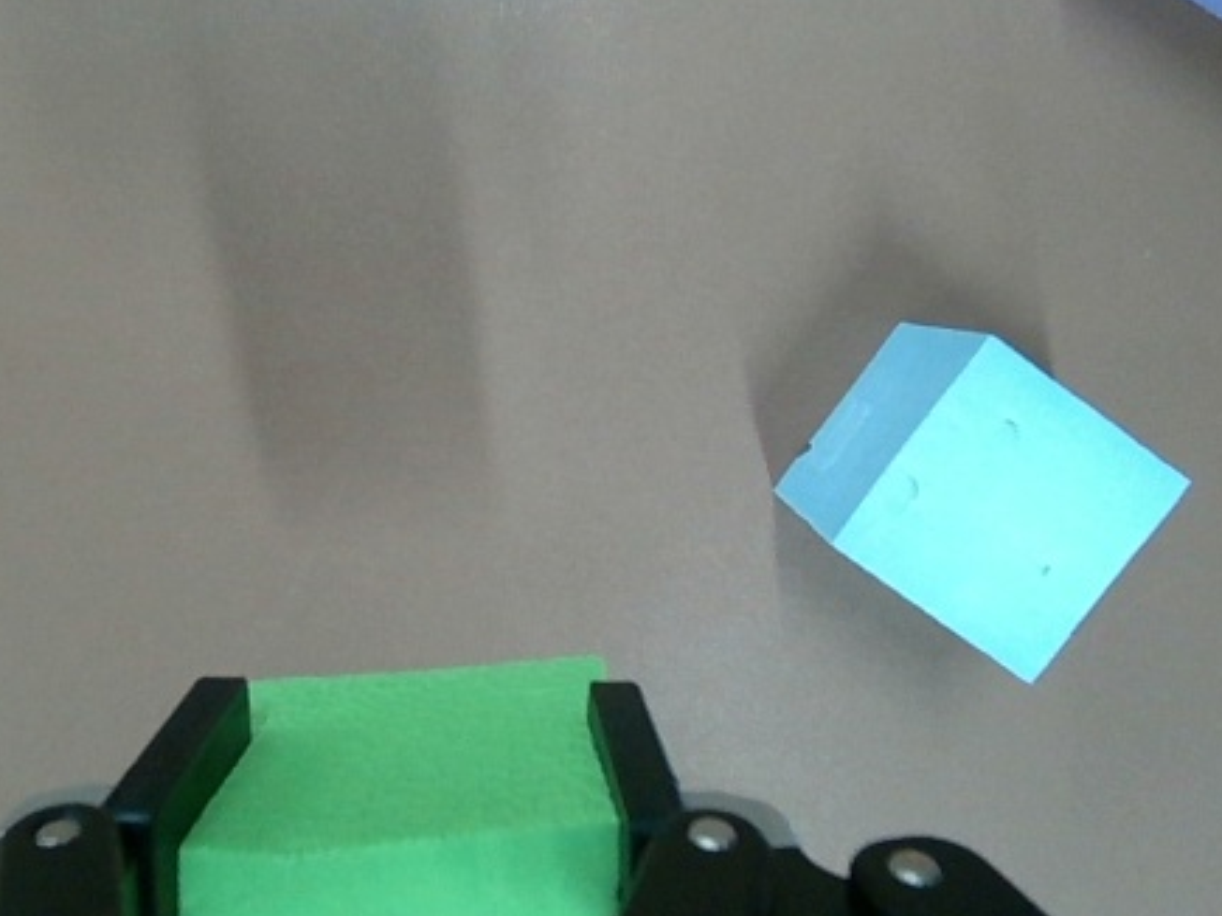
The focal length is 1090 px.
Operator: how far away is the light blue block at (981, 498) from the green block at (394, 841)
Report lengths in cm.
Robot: 18.2 centimetres.
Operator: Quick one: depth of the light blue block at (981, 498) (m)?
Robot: 0.254 metres.
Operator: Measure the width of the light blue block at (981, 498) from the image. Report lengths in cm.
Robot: 8.0 centimetres.
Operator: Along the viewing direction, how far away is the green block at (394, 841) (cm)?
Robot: 12.7 centimetres.
